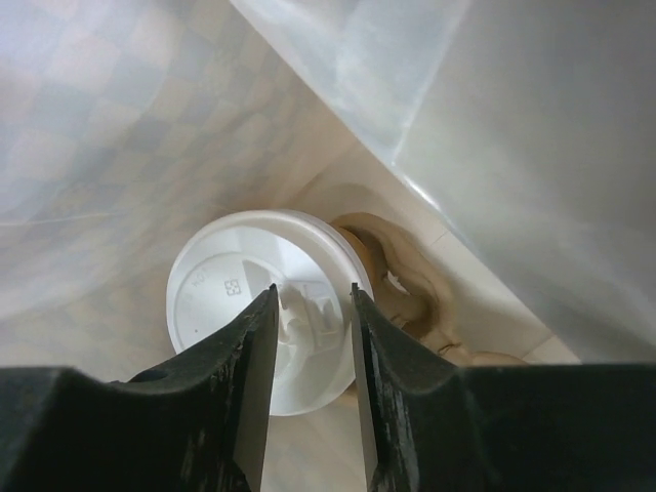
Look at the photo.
From the viewpoint of this shot, is point <476, 268> under 10 centimetres away? (Y/N) N
How far off is point <385, 232> from whoever took this picture? Roughly is fine. Spell it out. Twenty-five centimetres
Is the takeout coffee at <220, 287> or is the brown pulp holder at <405, 282> the farther one from the camera? The brown pulp holder
distance camera point <231, 234>
Roughly is fine. Spell it out. Sixteen centimetres
